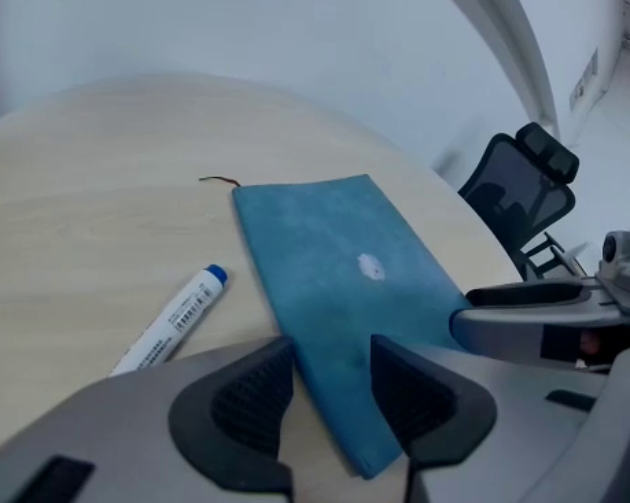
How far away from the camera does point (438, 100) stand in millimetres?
752

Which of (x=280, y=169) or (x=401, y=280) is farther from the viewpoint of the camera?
(x=280, y=169)

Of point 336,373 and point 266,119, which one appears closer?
point 336,373

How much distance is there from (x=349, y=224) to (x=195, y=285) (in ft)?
0.39

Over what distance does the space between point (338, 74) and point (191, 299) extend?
2.631 ft

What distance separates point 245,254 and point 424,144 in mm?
1206

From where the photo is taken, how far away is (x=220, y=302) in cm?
11.9

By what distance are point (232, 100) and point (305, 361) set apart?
46.9 cm

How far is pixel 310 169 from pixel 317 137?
13.1 cm

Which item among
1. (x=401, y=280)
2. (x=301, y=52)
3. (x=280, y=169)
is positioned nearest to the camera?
(x=401, y=280)

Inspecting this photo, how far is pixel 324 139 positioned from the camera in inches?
13.70

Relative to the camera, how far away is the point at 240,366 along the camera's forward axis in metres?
0.07

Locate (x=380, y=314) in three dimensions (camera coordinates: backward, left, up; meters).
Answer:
(-0.132, -0.043, -0.043)

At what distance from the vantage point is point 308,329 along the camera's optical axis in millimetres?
118

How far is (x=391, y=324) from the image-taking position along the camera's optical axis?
129 mm

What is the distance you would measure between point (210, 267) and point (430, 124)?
3.899ft

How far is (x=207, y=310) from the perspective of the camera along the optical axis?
0.372 feet

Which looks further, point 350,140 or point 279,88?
point 279,88

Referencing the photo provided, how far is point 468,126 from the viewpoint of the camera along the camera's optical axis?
3.086 feet

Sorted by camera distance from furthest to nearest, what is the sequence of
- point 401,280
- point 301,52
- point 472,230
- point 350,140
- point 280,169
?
point 301,52, point 350,140, point 472,230, point 280,169, point 401,280

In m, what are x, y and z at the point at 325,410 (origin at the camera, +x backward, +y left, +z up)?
(-0.095, -0.004, -0.083)

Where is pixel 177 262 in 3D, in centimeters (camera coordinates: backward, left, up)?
(-12.5, 9.0, -0.8)

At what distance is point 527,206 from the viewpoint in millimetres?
750
